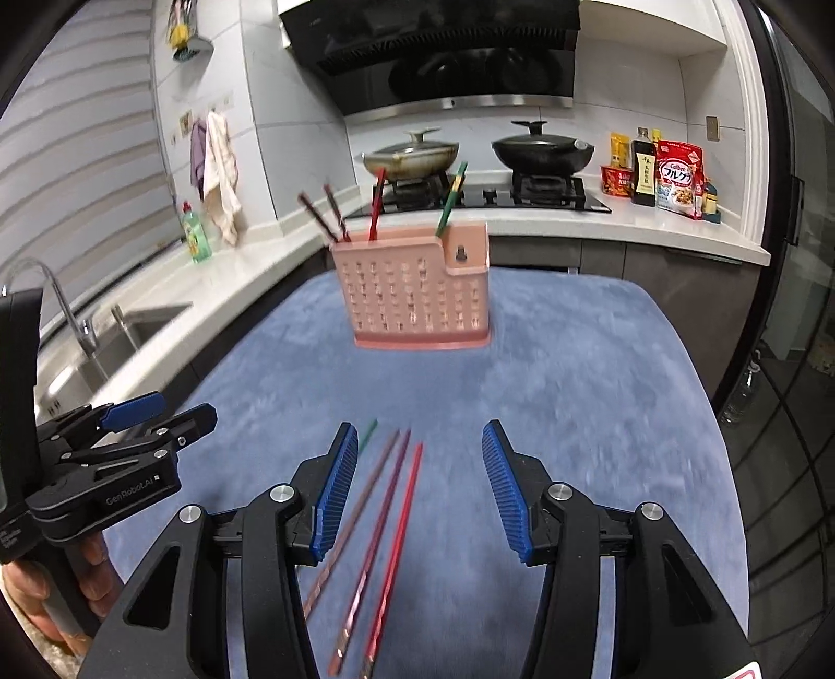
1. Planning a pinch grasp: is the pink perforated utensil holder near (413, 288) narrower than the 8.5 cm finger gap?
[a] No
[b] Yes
[a]
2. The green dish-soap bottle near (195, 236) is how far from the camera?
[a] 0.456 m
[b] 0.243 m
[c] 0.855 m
[c]
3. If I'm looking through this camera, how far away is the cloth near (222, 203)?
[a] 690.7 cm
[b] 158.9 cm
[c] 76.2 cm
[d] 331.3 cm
[c]
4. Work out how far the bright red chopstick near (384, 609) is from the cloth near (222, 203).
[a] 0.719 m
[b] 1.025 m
[b]
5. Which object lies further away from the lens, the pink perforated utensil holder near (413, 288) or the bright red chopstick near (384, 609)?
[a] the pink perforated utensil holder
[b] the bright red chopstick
[a]
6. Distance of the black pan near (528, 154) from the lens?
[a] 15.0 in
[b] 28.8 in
[b]
